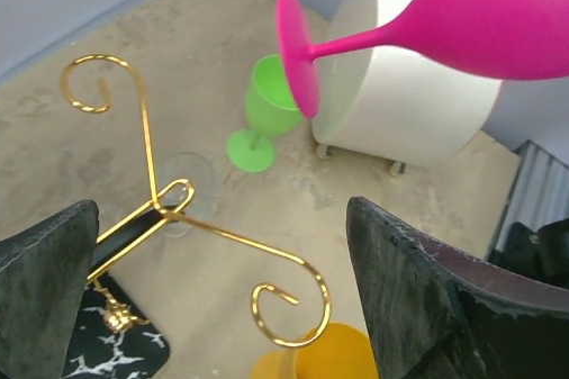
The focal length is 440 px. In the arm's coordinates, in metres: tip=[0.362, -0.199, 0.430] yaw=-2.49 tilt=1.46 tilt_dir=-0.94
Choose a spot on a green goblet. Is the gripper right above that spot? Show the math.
Green goblet: pixel (273, 114)
Going straight down, the gripper lands at: (150, 371)
Error right in the image ≈ 0.104 m
Error up in the image ≈ 0.257 m
Image right, in the arm's axes = (cos(yaw), sin(yaw)) = (cos(-2.49), sin(-2.49)) = (-0.795, -0.606)
Image up, in the arm's axes = (-sin(yaw), cos(yaw)) = (0.606, -0.795)
Move = error right × image right + error up × image up = 0.104 × (-0.795, -0.606) + 0.257 × (0.606, -0.795) = (0.073, -0.267) m
Goal = tip + move = (0.362, -0.199) + (0.073, -0.267) = (0.435, -0.466) m
Length of the move = √(0.073² + (-0.267)²) = 0.277 m
Lined up (within 0.02 m)? 0.277 ≥ 0.02, so no
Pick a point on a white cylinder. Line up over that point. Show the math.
White cylinder: pixel (395, 105)
Going straight down, the gripper lands at: (150, 371)
Error right in the image ≈ 0.249 m
Error up in the image ≈ 0.272 m
Image right, in the arm's axes = (cos(yaw), sin(yaw)) = (cos(-2.49), sin(-2.49)) = (-0.795, -0.606)
Image up, in the arm's axes = (-sin(yaw), cos(yaw)) = (0.606, -0.795)
Move = error right × image right + error up × image up = 0.249 × (-0.795, -0.606) + 0.272 × (0.606, -0.795) = (-0.033, -0.367) m
Goal = tip + move = (0.362, -0.199) + (-0.033, -0.367) = (0.329, -0.566) m
Length of the move = √((-0.033)² + (-0.367)²) = 0.368 m
Lined up before the move (within 0.02 m)? 0.368 ≥ 0.02, so no
